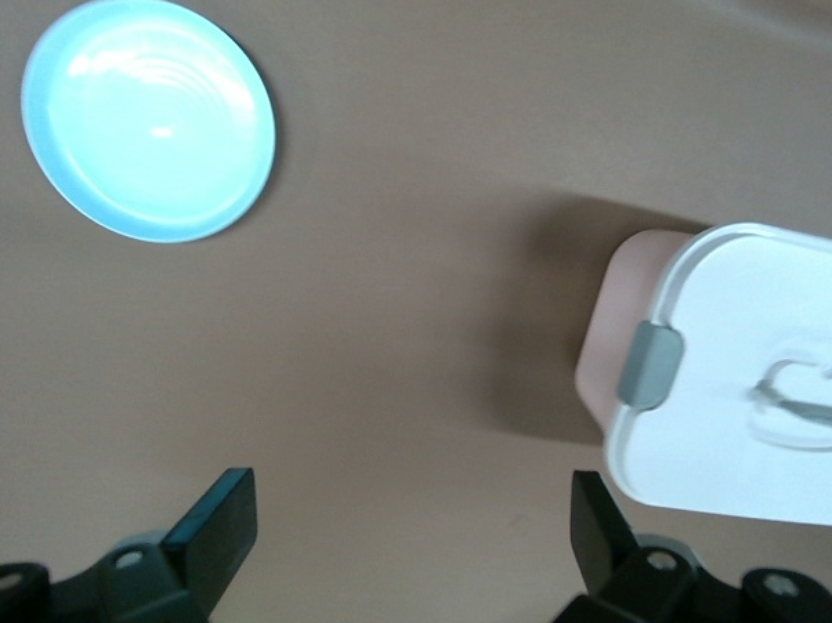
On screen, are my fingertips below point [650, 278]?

yep

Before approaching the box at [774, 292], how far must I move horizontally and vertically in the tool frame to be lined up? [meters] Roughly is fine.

right 0.25 m, then up 0.05 m

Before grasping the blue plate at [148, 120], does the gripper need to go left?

yep

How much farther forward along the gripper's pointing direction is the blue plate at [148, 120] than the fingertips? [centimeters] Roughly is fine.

~29 cm

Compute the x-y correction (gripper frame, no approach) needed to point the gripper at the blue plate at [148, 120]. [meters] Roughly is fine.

left 0.23 m, then up 0.18 m

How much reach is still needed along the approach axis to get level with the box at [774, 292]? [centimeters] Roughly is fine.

~24 cm

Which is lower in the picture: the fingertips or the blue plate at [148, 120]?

the fingertips

